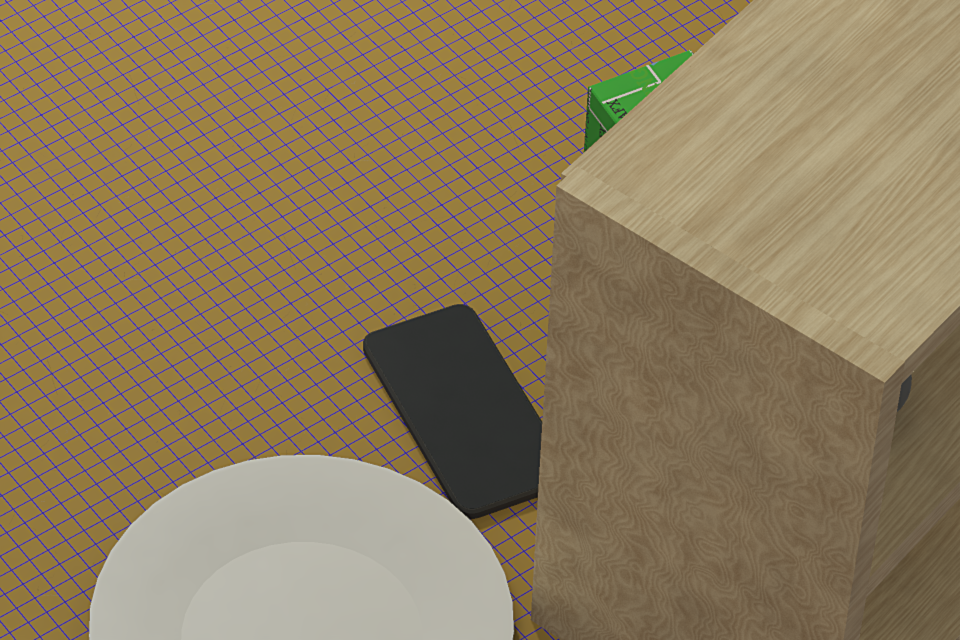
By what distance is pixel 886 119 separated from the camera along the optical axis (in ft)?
6.248

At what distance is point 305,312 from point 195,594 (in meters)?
0.215

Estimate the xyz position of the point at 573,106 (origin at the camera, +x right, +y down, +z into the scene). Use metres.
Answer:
(0.057, -0.130, 2.386)

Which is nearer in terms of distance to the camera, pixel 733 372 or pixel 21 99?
pixel 733 372

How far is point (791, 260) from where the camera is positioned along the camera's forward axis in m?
1.842

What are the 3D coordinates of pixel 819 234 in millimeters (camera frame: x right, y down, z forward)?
(161, -40, 1853)

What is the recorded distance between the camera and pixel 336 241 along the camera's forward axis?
2.307m

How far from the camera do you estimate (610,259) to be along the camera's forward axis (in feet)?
6.156

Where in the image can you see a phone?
[461,407]

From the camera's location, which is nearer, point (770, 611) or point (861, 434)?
point (861, 434)

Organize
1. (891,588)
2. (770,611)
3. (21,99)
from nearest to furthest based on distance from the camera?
(770,611) < (891,588) < (21,99)

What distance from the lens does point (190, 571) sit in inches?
84.05

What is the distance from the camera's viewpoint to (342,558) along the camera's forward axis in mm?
2147

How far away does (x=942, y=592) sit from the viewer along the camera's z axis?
212.7 cm

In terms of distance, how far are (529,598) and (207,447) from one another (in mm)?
207

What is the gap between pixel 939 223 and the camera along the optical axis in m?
1.860

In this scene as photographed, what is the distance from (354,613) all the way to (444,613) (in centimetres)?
4.9

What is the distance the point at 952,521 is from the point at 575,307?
1.121ft
